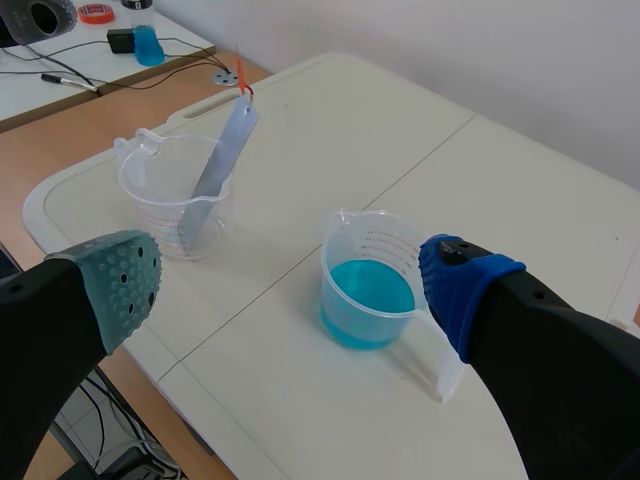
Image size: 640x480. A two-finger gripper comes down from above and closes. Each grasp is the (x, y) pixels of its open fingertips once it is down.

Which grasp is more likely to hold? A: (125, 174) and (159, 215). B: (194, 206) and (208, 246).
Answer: B

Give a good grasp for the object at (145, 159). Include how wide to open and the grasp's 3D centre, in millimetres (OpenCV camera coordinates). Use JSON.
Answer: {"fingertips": [[207, 136], [262, 117]], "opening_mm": 52, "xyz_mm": [-77, -94, 332]}

